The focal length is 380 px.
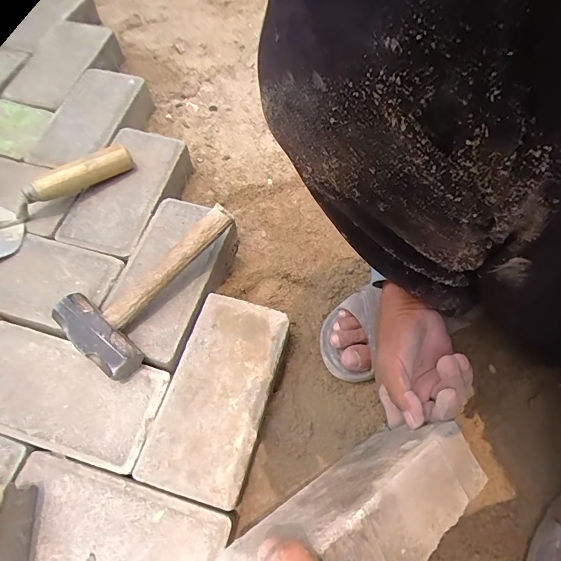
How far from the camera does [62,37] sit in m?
0.633

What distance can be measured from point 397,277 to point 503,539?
315mm

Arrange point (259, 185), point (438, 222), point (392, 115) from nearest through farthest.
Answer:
point (392, 115) < point (438, 222) < point (259, 185)

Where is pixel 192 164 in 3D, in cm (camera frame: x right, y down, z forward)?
(-13.9, -18.4, 61.0)

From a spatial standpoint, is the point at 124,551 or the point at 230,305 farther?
the point at 230,305

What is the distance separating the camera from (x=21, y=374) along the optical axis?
1.343ft

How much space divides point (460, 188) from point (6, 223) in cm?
52.4

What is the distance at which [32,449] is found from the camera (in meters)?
0.380

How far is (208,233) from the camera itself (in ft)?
1.384

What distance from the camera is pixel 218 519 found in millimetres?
355

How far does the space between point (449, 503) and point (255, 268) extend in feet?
1.101

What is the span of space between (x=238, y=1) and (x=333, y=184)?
3.026 ft

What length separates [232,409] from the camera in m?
0.397

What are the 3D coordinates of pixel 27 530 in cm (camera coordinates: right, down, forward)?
(-22.3, 22.1, 33.9)

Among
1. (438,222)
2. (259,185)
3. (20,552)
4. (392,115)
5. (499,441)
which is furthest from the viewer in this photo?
(259,185)

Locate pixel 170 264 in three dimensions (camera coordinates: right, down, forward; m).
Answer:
(-0.118, -0.017, 0.411)

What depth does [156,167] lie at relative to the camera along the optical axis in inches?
20.93

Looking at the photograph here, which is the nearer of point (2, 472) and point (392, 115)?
point (392, 115)

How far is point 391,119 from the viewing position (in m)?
0.130

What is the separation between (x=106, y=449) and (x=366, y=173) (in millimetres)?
370

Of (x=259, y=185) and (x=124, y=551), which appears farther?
(x=259, y=185)

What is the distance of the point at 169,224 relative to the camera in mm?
491

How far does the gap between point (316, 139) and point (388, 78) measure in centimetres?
3.9
